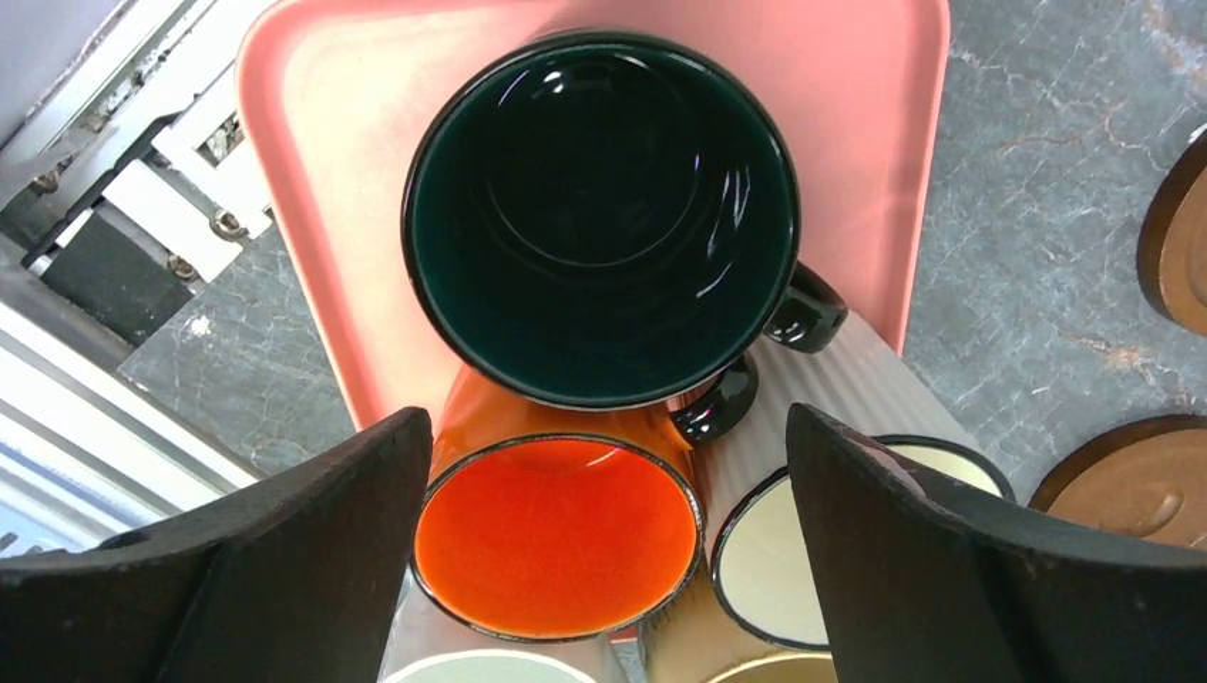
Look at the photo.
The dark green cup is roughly 8.6 cm across.
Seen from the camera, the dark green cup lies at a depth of 20.6 cm.
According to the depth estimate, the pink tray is 19.0 cm from the camera.
